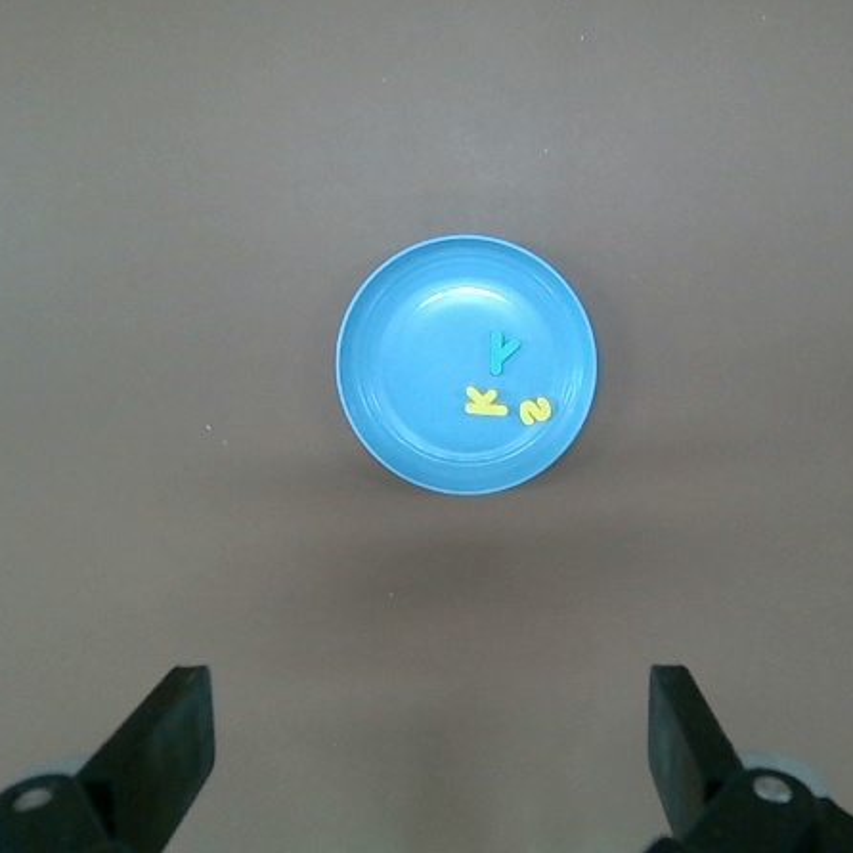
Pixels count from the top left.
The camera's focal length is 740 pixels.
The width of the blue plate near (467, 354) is 0.195 metres.
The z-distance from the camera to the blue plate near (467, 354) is 0.577 metres.
